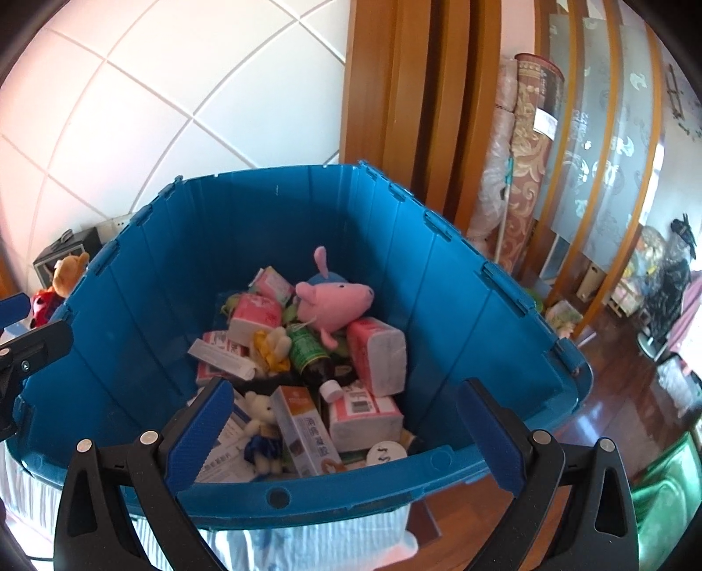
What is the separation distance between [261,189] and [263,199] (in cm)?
2.1

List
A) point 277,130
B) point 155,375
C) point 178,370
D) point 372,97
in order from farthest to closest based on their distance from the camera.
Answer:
point 277,130 → point 372,97 → point 178,370 → point 155,375

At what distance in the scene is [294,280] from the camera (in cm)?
65.7

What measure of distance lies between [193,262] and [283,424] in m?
0.366

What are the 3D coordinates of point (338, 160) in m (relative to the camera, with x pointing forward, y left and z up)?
(0.773, 0.024, 0.437)

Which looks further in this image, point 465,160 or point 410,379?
point 465,160

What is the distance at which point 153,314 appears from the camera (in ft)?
0.971

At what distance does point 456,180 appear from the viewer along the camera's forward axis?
0.791 m

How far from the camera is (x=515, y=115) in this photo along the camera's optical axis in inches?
26.54

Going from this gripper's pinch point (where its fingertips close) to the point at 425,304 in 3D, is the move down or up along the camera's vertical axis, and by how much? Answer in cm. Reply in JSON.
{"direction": "up", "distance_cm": 3.1}

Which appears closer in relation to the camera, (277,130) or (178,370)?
(178,370)

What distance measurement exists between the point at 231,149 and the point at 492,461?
0.845 meters

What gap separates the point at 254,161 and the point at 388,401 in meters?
0.726

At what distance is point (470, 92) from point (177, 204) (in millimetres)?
858

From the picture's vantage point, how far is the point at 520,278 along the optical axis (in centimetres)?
112.5

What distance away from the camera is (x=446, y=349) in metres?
0.272

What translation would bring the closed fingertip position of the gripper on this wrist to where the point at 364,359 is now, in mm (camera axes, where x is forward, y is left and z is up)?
(219, -24, -42)

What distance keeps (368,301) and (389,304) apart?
0.033 m

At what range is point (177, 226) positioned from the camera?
1.313 ft

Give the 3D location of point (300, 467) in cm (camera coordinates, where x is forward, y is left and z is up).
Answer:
(26.2, 5.2, -19.0)

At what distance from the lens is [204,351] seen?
0.399 metres

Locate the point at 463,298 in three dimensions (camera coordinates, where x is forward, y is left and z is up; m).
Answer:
(0.245, -0.114, 0.001)

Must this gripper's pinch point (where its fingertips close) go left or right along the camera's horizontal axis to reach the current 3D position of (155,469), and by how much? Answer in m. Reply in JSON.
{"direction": "left", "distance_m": 0.053}

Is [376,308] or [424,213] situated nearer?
[424,213]

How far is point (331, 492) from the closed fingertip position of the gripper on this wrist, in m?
0.058

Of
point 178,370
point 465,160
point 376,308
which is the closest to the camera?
point 178,370

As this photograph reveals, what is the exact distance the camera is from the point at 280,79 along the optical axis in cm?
55.5
